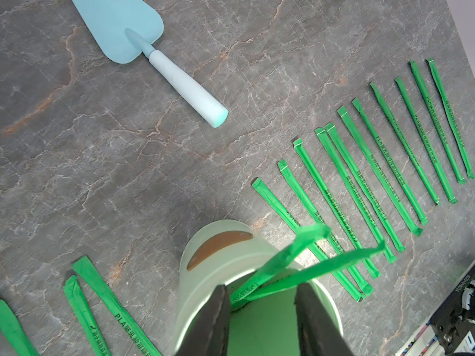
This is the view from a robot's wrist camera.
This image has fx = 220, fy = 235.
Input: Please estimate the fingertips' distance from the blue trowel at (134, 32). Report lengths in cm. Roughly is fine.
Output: 28
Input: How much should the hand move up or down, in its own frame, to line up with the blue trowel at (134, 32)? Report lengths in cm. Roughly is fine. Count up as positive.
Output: 11
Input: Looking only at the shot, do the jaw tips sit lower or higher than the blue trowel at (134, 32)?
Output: lower
